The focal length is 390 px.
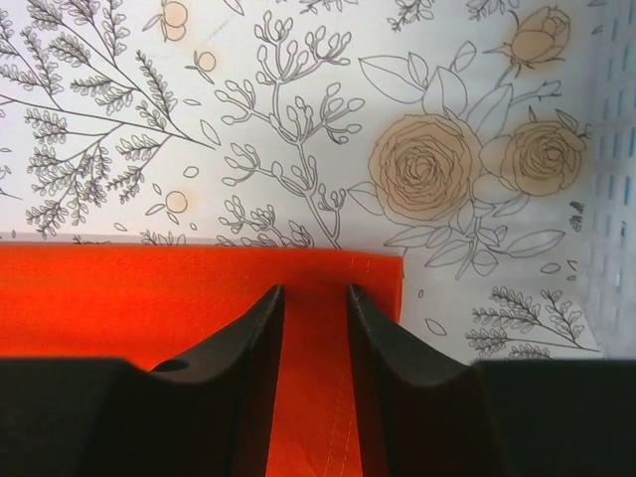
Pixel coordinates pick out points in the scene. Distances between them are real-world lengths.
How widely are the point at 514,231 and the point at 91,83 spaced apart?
171mm

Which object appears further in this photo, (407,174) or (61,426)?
(407,174)

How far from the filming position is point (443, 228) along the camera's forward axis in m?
0.145

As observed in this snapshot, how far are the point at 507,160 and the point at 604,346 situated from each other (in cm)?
7.9

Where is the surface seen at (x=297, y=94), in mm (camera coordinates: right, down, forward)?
(-8, -54, 142)

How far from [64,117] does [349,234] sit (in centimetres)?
12.4

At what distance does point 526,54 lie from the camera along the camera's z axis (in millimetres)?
130

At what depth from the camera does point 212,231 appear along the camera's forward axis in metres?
0.157

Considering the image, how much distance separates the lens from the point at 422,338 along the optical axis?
0.504 feet

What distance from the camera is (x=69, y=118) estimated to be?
15.6 centimetres

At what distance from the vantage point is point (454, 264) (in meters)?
0.147

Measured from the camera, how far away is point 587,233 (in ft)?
0.454

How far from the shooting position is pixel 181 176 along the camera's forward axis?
0.505ft

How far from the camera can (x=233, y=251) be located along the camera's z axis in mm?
152

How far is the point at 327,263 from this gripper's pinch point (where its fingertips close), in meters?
0.012

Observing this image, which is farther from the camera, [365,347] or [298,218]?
[298,218]

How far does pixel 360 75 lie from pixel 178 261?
98 millimetres

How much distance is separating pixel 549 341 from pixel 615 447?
5.39 inches

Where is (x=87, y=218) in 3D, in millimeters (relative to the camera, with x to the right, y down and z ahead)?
(-97, -10, 163)

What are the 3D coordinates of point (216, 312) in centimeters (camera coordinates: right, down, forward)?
(-4.0, 2.8, 15.4)

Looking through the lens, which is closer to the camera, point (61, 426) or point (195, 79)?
point (61, 426)

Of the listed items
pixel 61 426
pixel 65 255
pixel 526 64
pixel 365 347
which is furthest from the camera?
pixel 65 255

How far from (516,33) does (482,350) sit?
114 mm

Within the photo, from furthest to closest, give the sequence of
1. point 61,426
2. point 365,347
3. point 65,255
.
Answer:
point 65,255
point 365,347
point 61,426

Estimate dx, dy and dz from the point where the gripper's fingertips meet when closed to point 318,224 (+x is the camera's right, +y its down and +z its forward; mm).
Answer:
(1, -26, 1)

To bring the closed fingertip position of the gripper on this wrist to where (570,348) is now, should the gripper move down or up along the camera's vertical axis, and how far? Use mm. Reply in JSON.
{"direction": "down", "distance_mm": 21}

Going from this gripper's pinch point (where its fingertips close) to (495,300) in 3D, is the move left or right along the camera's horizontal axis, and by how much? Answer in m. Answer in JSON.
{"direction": "right", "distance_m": 0.069}
